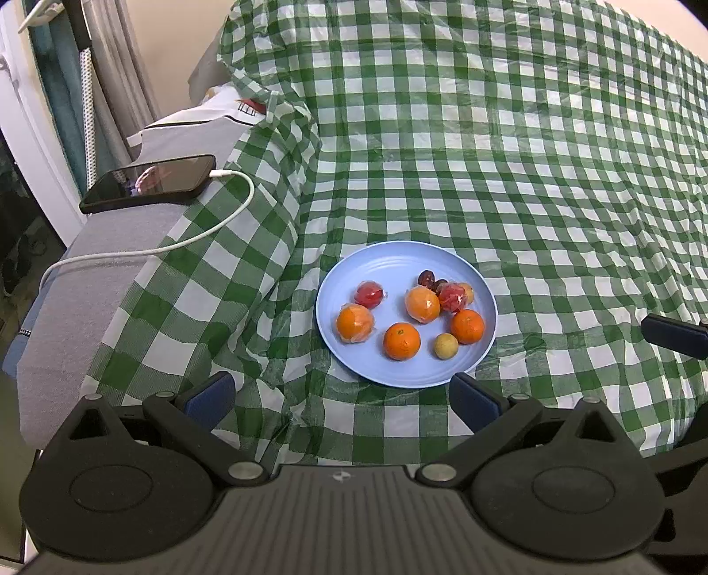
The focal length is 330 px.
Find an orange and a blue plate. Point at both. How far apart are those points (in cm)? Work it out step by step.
Orange: at (402, 338), depth ≈ 31.7 cm
Blue plate: at (394, 264), depth ≈ 40.6 cm
Offset across the image ≈ 8.0 cm
Depth offset = 40.6 - 31.7 = 8.9 cm
Distance = √(offset across the image² + depth offset²) = √(8.0² + 8.9²) = 12.0 cm
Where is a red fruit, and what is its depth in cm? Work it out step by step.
Location: (370, 294)
Edges: (357, 288), (381, 300)
Size in the image = √((381 - 357)² + (300 - 288)²) = 27 px
True size ≈ 3.0 cm
Depth = focal length × true size / size in the image = 330 × 3.0 / 27 = 36.7 cm
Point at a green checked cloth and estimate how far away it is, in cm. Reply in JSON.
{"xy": [534, 138], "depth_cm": 53.8}
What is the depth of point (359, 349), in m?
0.338
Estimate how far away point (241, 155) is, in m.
0.376
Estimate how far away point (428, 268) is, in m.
0.399
